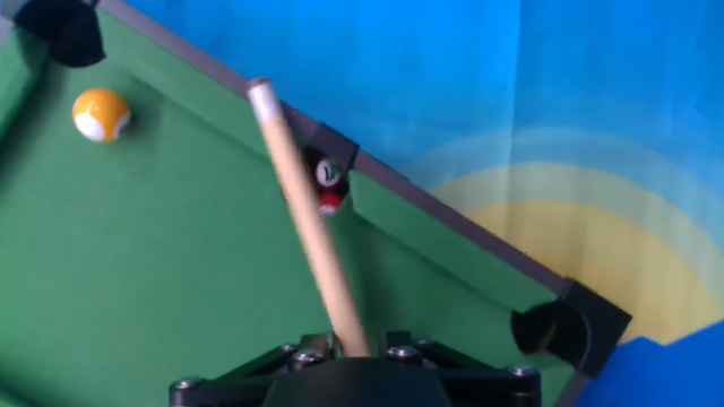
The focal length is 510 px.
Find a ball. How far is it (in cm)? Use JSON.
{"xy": [102, 115], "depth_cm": 24.7}
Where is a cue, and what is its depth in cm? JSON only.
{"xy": [302, 215], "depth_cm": 22.3}
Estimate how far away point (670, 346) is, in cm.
34.4
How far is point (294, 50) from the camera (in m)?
0.325
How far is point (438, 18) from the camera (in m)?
0.327
